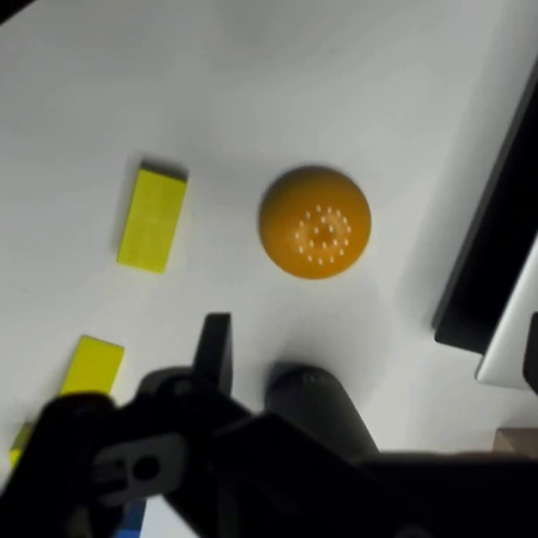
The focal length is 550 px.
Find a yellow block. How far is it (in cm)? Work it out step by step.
Pixel: (155, 200)
Endpoints: (140, 267), (163, 174)
Size in the image = √((163 - 140)² + (267 - 174)²) = 96 px
True size ≈ 5.8 cm
Distance from the camera = focal length × true size / size in the image = 550 × 5.8 / 96 = 33.2 cm
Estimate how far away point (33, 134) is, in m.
0.315
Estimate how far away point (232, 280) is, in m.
0.355
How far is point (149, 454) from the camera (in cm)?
11.4
